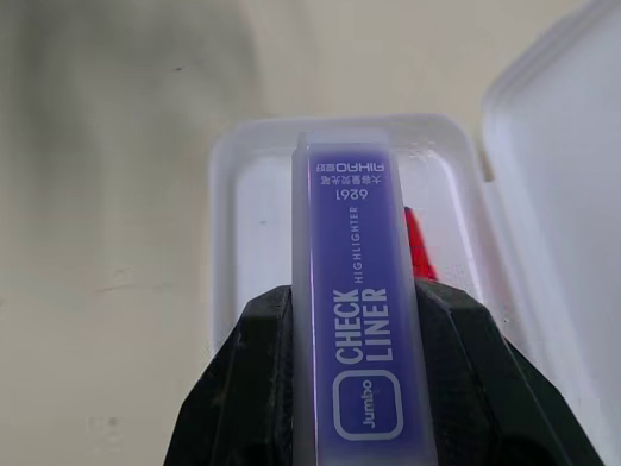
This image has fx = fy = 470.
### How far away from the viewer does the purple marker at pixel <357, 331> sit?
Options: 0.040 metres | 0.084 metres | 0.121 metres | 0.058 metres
0.084 metres

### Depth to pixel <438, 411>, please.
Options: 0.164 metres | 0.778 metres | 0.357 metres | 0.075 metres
0.075 metres

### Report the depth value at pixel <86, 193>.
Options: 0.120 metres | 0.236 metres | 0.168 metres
0.168 metres

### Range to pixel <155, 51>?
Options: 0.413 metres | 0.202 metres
0.202 metres

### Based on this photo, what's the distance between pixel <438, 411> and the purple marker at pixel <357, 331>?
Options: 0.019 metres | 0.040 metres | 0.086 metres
0.019 metres

